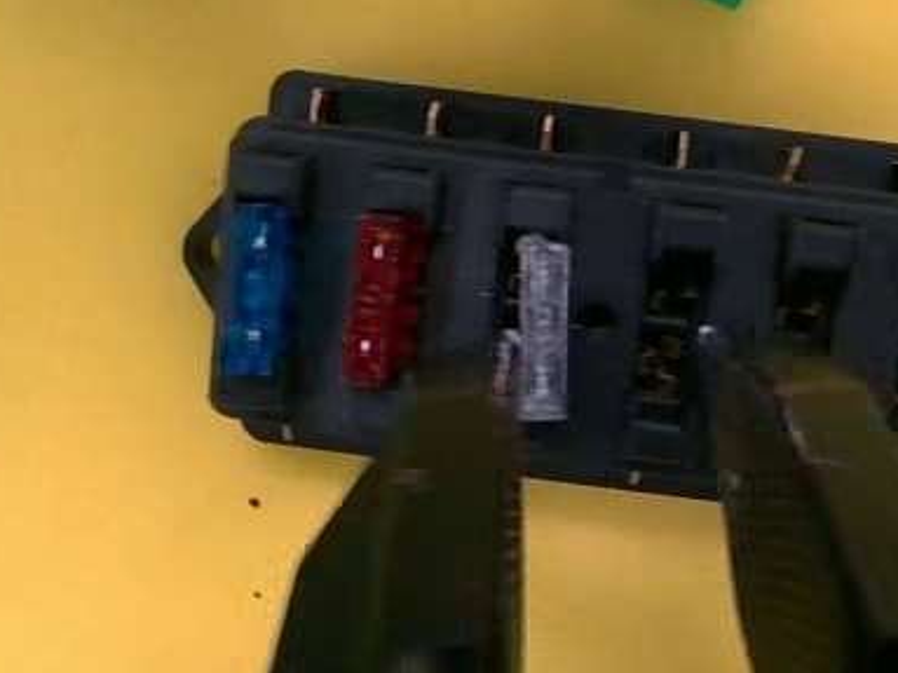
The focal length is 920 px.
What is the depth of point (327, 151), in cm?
10.6
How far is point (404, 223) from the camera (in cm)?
10.4
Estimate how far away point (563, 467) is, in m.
0.111
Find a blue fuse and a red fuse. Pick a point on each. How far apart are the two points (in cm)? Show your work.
Blue fuse: at (261, 247), depth ≈ 10.4 cm
Red fuse: at (392, 240), depth ≈ 10.3 cm
Difference in the image plane ≈ 1.5 cm
Depth difference = 10.4 − 10.3 = 0.1 cm
Distance = √(difference in the image plane² + depth difference²) = √(1.5² + 0.1²) = 1.5 cm
